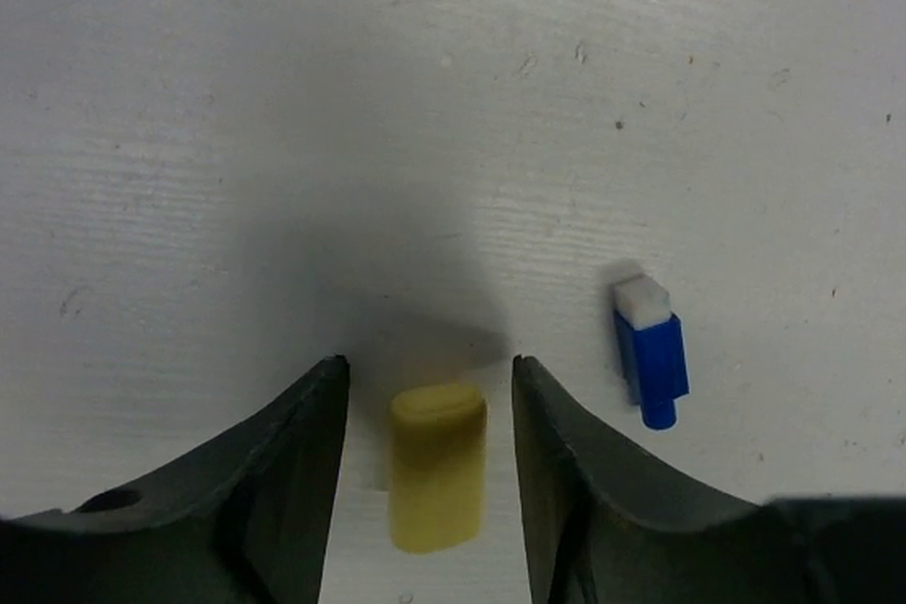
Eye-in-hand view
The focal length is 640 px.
<question>Looking at the picture, what's the actual width of the yellow highlighter located at (435, 420), in cm? A rough figure will do.</question>
<answer>2 centimetres</answer>
<question>Estimate the true distance between the small blue cap located at (652, 349) and the yellow highlighter located at (435, 420). Use cm. A rough figure will do.</question>
<answer>5 centimetres</answer>
<question>how long the yellow highlighter located at (435, 420) in real life
Use cm. A rough figure will do.</question>
<answer>4 centimetres</answer>
<question>distance camera the small blue cap located at (652, 349)
Use cm. A rough figure will do.</question>
<answer>15 centimetres</answer>
